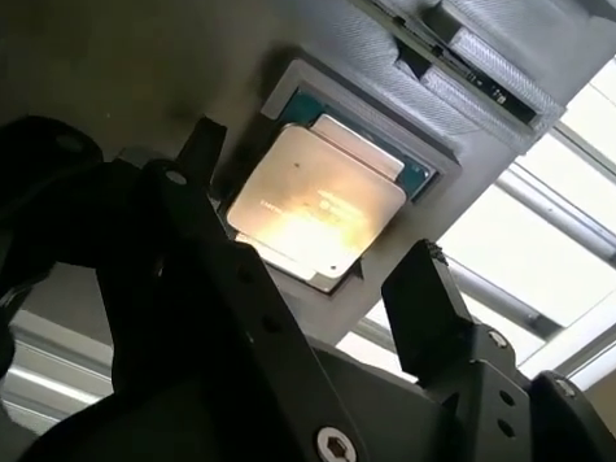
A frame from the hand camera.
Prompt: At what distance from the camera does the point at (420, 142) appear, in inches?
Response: 5.6 inches.

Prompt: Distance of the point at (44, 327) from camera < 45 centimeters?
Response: Yes.

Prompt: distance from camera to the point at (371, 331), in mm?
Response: 203 millimeters.

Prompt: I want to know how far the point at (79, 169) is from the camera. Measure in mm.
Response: 94 millimeters.

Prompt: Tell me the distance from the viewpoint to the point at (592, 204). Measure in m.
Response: 0.176 meters.

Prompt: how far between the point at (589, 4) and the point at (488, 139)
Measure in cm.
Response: 4.2 centimeters.

